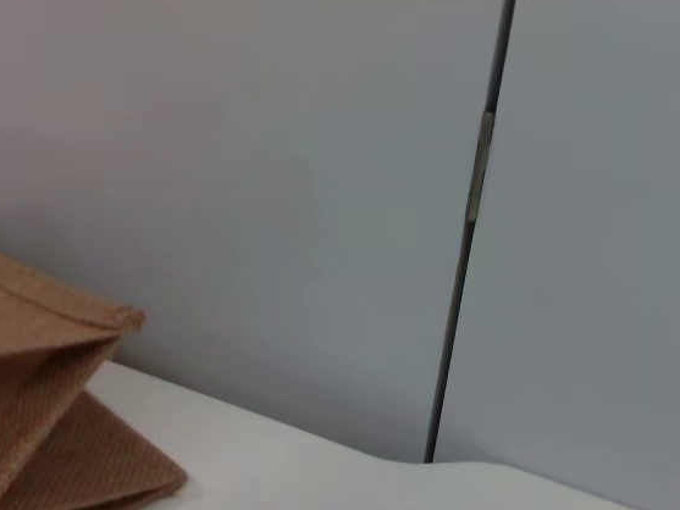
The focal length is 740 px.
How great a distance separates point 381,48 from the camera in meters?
0.288

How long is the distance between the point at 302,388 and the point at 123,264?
11.7 centimetres

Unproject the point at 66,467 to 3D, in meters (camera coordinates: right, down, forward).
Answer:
(-0.113, 0.088, 0.310)

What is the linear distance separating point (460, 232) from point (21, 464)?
0.197 m

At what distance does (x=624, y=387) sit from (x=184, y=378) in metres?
0.230

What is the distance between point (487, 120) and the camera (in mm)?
283

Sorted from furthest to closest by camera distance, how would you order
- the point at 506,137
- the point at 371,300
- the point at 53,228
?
the point at 53,228 > the point at 371,300 > the point at 506,137

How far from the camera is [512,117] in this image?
11.03 inches

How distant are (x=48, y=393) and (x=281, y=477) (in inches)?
4.12

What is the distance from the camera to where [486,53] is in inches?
10.73

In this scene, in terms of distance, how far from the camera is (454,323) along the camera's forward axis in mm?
330

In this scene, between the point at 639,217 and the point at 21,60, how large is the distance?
0.296 meters

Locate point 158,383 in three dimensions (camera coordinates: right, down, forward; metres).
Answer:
(-0.094, 0.067, 0.385)

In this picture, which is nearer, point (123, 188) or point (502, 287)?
point (502, 287)

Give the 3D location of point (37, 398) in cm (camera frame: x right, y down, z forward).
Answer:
(-12.2, 5.8, 30.3)

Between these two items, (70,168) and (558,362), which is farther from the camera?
(70,168)

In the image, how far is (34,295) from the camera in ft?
1.132

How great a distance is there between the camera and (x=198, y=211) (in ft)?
1.192

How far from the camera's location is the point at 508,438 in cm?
34.3

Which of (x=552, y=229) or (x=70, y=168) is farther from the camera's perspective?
(x=70, y=168)

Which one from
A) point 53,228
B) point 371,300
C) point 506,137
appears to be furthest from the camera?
point 53,228

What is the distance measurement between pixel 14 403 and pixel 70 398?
25mm

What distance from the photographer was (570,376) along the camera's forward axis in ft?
1.044
